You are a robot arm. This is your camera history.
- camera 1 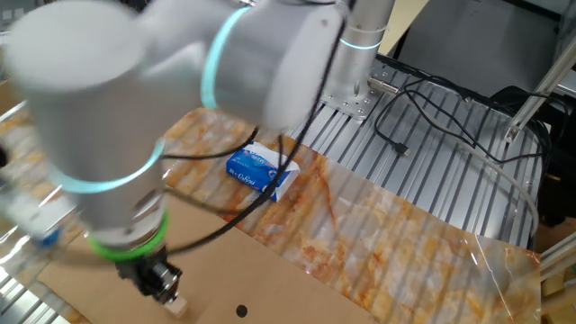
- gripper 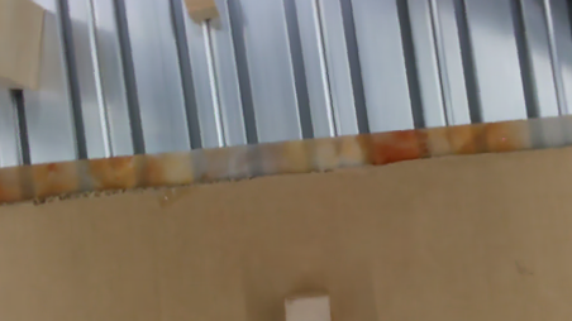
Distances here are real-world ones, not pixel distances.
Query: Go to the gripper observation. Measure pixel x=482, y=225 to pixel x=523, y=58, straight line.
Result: 12.3 cm
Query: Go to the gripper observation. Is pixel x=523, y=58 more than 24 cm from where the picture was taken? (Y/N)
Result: Y
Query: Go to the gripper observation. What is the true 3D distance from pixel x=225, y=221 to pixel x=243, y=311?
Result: 6.2 cm
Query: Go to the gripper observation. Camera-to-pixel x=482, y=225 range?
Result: 38.5 cm
